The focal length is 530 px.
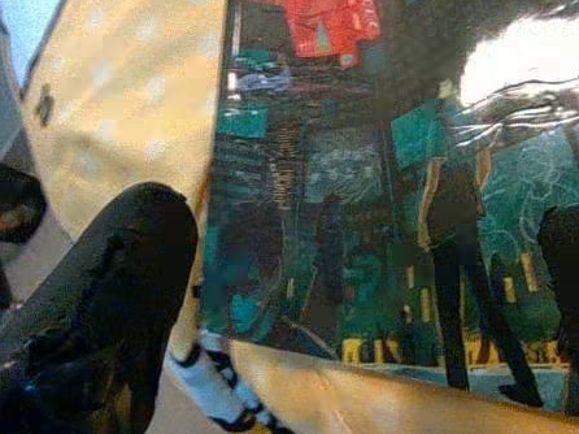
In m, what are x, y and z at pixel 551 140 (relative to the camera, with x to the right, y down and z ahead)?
(0.061, -0.017, 0.117)

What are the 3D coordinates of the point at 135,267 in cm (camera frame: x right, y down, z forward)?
(-2.2, 0.7, 7.8)

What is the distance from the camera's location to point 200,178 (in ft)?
0.62

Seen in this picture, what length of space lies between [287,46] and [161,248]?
0.344 feet

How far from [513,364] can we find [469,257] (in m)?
0.03

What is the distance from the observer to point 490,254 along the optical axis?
0.413 ft

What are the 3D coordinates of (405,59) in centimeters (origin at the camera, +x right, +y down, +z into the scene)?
(3.2, -4.4, 14.3)

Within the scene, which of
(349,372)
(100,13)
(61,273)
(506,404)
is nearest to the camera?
(61,273)

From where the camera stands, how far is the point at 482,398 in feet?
0.42

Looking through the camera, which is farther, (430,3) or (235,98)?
(235,98)

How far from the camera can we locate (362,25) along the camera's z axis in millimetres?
153

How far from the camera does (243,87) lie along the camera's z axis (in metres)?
0.18

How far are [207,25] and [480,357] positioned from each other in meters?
0.15

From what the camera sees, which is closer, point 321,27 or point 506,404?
point 506,404

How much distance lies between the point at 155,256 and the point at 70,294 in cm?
1.8

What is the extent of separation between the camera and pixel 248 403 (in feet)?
0.93

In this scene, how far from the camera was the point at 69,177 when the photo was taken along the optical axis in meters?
0.23

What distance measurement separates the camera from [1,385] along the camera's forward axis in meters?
0.06

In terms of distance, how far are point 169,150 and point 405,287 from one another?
10.2 cm

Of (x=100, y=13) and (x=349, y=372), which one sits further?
(x=100, y=13)

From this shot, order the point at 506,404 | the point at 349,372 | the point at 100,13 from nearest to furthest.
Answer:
the point at 506,404 < the point at 349,372 < the point at 100,13

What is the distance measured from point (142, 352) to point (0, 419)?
22mm

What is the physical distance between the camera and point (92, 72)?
0.721 ft
